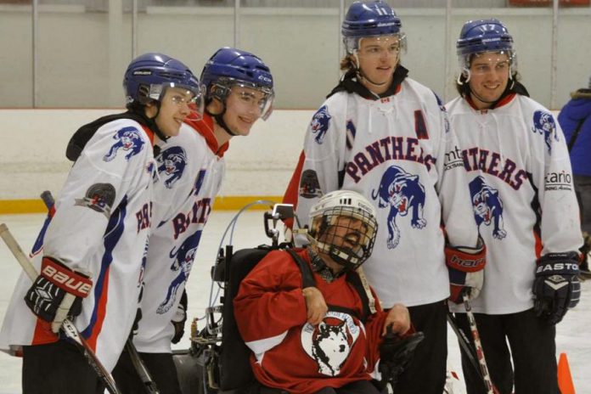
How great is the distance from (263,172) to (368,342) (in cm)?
1184

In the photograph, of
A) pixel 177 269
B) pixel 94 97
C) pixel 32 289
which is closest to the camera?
pixel 32 289

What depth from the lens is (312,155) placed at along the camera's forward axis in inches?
226

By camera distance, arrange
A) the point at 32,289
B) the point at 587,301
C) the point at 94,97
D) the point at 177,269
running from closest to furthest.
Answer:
the point at 32,289, the point at 177,269, the point at 587,301, the point at 94,97

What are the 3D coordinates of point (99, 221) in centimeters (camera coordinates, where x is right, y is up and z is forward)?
(-41, -5, 458)

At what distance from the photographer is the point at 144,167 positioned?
4793 mm

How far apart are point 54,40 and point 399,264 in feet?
41.5

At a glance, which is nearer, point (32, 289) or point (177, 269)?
point (32, 289)

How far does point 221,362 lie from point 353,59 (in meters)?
0.96

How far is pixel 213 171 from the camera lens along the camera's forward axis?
5609 mm

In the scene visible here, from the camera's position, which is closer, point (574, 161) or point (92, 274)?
point (92, 274)

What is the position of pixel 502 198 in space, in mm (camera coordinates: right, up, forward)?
(548, -3, 5855)

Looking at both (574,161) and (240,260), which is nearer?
(240,260)

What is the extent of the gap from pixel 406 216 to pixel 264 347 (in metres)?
0.62

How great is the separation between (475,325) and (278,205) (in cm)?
84

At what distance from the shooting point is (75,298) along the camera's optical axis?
15.1 feet

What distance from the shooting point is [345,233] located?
5.26m

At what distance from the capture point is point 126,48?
1834cm

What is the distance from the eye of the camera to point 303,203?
578 centimetres

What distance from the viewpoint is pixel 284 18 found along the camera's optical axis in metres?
19.0

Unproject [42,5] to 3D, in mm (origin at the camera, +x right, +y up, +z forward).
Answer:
(-2052, 1550, 17875)

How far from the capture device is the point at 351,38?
576 centimetres

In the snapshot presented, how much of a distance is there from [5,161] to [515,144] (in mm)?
10429
